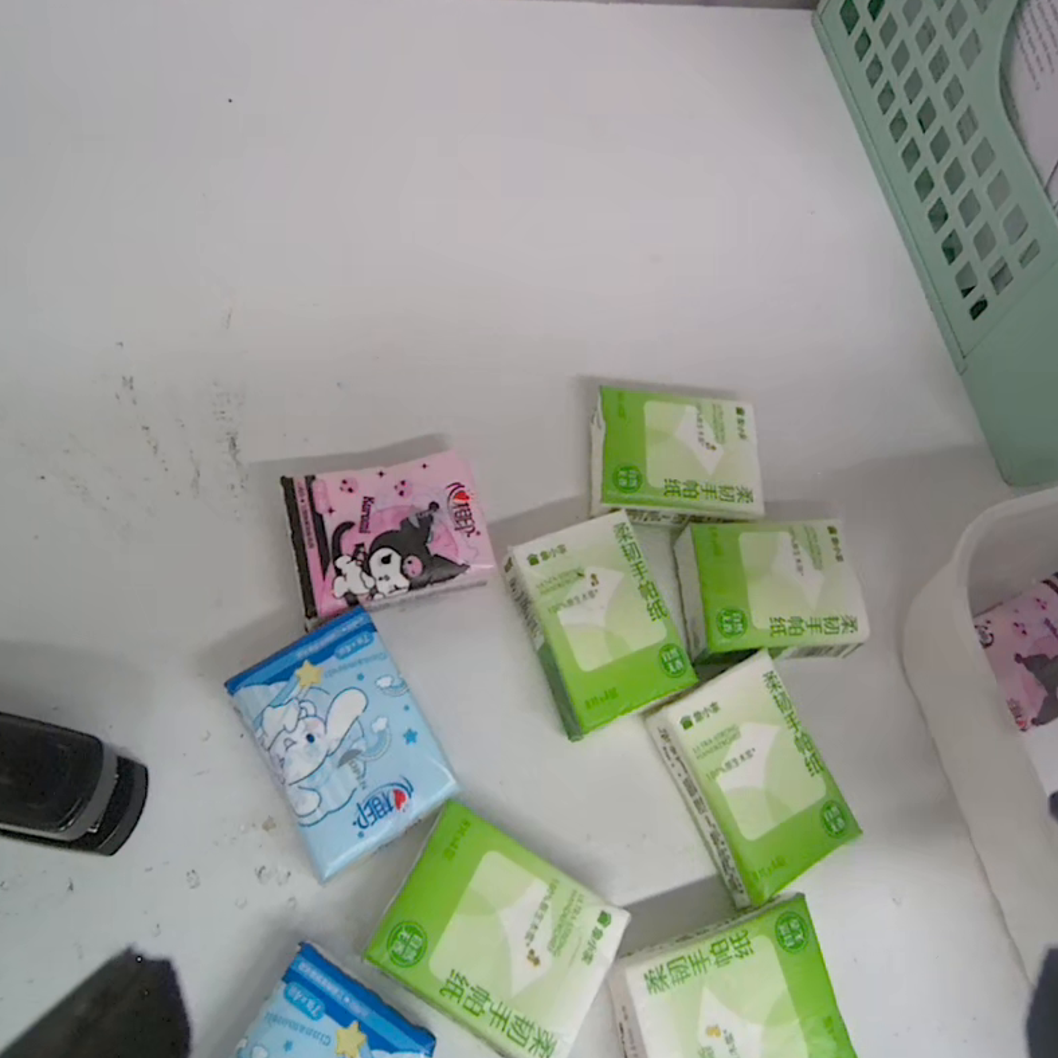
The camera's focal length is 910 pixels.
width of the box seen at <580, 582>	5.5cm
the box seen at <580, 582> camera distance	35.9cm
